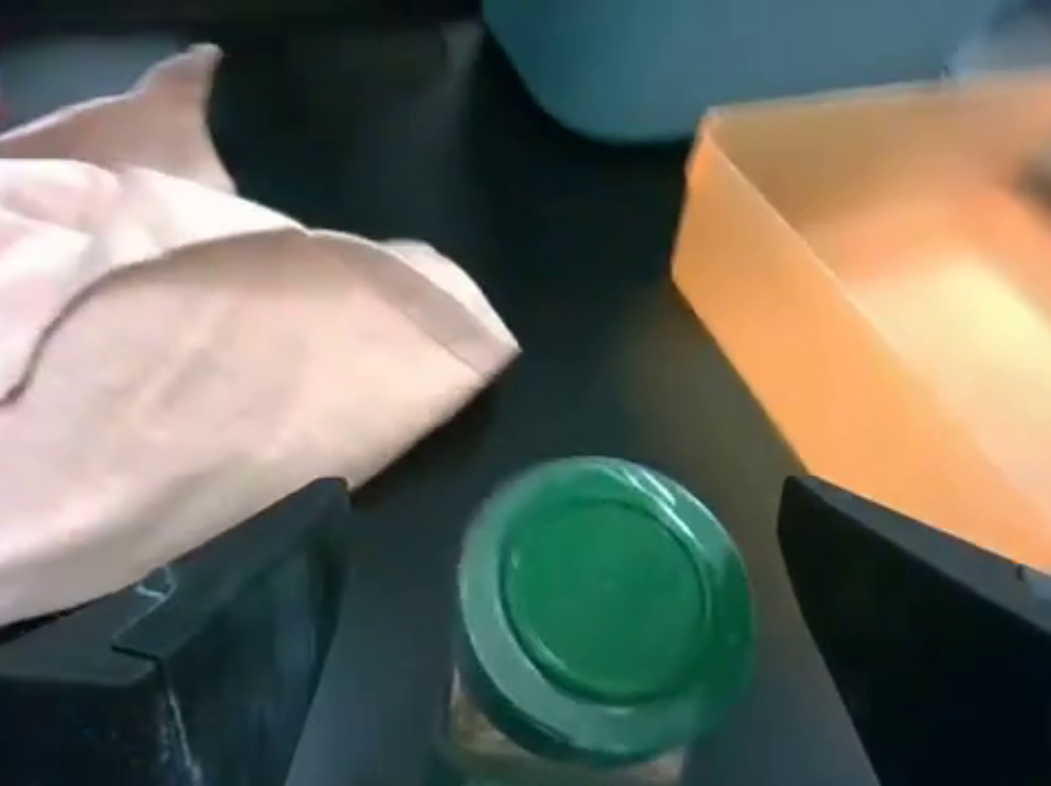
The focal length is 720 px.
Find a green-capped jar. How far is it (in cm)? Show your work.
Pixel: (604, 606)
Endpoints: (462, 621), (750, 601)
Size in the image = sqrt((750 - 462)^2 + (621 - 601)^2) = 289 px
Real size ≈ 4.2 cm
Depth = focal length * real size / size in the image = 720 * 4.2 / 289 = 10.5 cm
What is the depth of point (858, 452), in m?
0.22
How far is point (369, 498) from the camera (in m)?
0.23
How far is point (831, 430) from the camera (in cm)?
23.0
